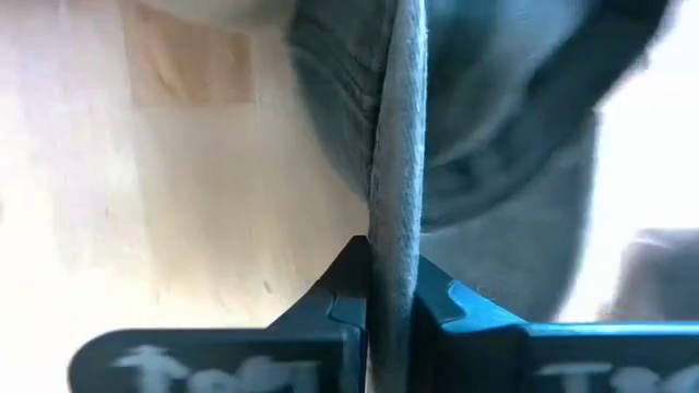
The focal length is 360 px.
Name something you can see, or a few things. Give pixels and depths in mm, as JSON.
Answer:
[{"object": "dark grey hat", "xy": [395, 207], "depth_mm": 81}]

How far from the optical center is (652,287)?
20.3cm

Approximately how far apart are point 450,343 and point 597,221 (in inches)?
7.63

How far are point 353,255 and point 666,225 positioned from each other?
224mm

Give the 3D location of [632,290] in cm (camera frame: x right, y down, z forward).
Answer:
(16.7, 5.5, 20.4)

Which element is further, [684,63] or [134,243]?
[684,63]

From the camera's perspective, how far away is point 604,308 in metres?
0.20

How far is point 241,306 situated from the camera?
15.3cm

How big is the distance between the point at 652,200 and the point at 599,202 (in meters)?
0.04

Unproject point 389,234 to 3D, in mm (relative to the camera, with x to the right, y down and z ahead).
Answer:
(10, 8, 81)

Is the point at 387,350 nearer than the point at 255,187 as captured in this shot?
Yes

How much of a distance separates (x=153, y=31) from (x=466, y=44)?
5.28 inches

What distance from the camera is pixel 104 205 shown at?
0.14m

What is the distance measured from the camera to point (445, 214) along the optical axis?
17.6cm

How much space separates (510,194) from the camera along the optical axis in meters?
0.18

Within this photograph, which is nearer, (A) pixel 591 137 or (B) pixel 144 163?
(B) pixel 144 163

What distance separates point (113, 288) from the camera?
0.457 feet

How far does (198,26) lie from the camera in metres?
0.14
